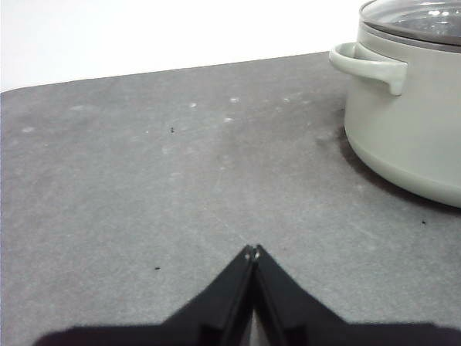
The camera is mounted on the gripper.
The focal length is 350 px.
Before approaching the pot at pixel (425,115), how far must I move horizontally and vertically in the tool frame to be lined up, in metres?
right by 0.127m and up by 0.029m
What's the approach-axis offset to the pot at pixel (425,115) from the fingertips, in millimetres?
147mm
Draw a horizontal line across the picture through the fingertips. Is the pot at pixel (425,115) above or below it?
above
